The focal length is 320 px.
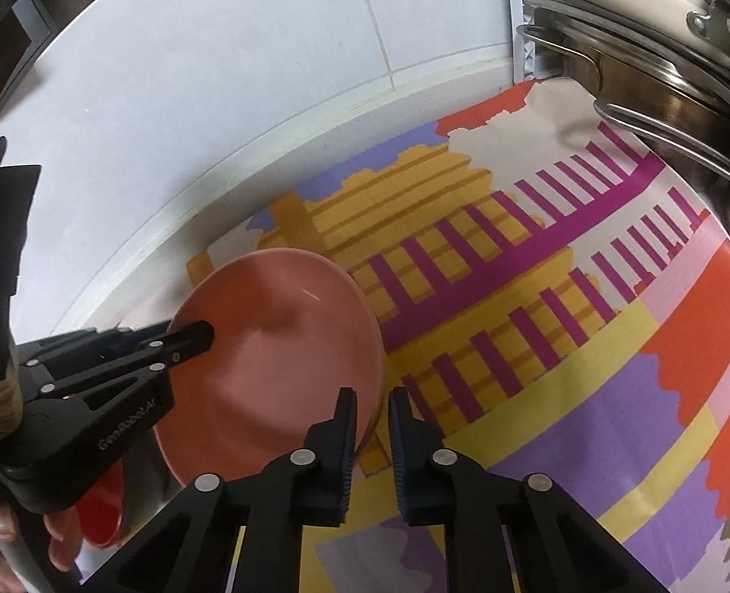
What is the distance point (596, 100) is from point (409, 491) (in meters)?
0.235

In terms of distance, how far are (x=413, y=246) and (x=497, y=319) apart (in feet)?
0.236

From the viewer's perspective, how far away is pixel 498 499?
0.060m

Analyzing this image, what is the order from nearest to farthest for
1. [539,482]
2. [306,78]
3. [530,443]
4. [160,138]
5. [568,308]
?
[539,482] < [530,443] < [568,308] < [160,138] < [306,78]

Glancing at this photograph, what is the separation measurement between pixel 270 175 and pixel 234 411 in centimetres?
17.8

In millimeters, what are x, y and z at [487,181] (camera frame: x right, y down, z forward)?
(90, -86, 211)

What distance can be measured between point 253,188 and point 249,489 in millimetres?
226

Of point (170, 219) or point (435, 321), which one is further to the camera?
point (170, 219)

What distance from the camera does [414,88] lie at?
22.8 centimetres

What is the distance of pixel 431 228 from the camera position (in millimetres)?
205

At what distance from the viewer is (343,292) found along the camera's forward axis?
146mm

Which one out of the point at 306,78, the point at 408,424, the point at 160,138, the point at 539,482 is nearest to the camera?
the point at 539,482

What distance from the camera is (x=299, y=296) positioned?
0.167m

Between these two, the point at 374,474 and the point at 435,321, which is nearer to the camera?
the point at 374,474

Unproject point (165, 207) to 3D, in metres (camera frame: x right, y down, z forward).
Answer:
(-0.167, -0.076, 0.221)

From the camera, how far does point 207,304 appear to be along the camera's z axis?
0.164 metres

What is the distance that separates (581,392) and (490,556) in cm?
13.0

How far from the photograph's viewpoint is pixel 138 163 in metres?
0.180

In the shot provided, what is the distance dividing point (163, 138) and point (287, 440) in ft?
0.743

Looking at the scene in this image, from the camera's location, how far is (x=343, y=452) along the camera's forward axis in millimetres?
81

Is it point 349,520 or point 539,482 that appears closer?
point 539,482

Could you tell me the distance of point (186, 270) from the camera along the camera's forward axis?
24.4 centimetres

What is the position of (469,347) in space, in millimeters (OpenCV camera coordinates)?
(56, 27, 163)
